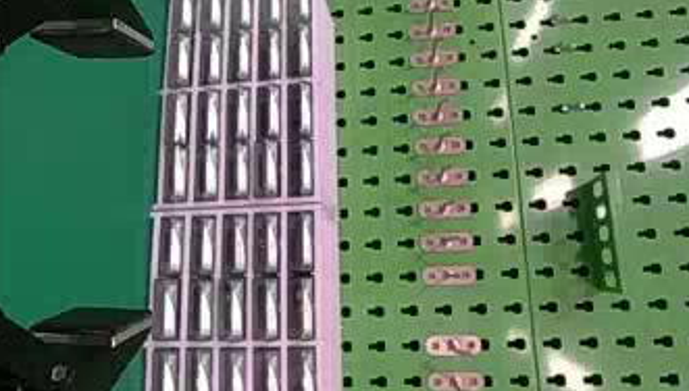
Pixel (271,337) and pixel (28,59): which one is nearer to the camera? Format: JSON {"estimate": "pixel (28,59)"}
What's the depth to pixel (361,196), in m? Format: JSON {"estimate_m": 0.708}
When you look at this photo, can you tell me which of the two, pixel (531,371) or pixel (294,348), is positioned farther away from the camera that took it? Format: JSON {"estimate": "pixel (531,371)"}
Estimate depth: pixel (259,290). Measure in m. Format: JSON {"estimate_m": 0.553}
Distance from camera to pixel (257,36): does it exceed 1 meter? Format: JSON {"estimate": false}
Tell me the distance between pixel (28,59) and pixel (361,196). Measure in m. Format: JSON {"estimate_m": 0.454}
